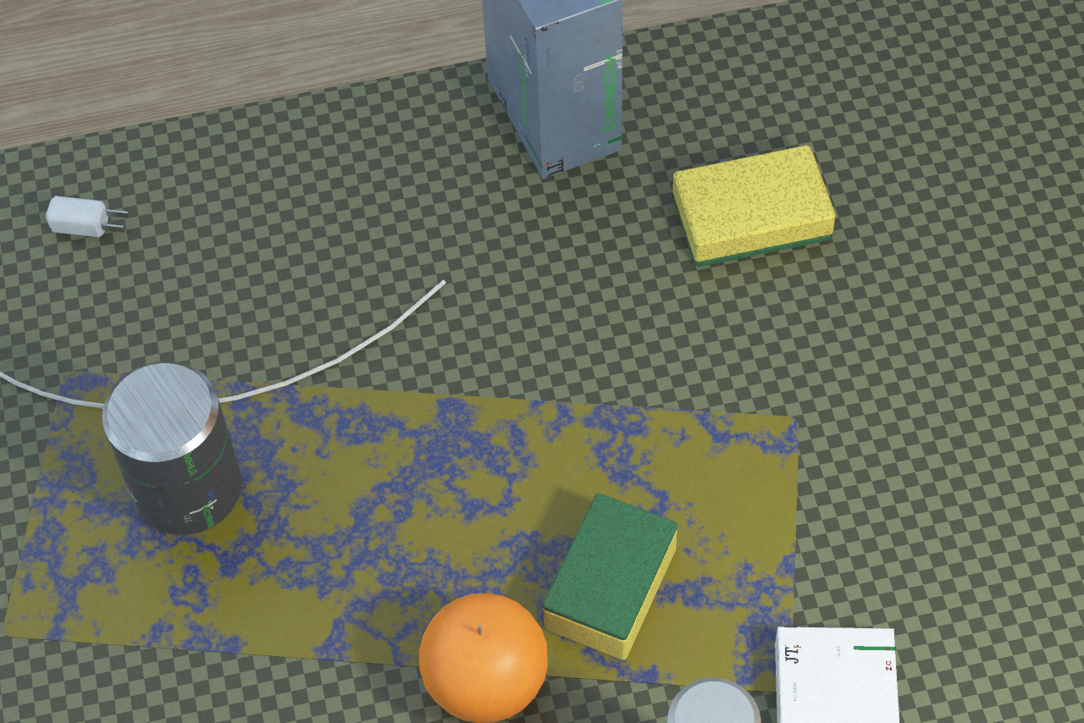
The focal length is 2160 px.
> i need the depth for the can at x=173, y=447
In cm, please.
135 centimeters or so.
> Looking at this photo, what's the depth of the charger at x=81, y=217 (cm)?
Somewhere near 156 centimeters.
> What is the distance between the camera and the sponge at x=753, y=206 (cm)?
About 154 centimeters from the camera.
> Let me know whether point x=774, y=145 is farther from the camera than 100 centimeters.
yes
> Depth estimate for point x=793, y=240, please. In cm, please.
Point x=793, y=240 sits about 154 centimeters away.
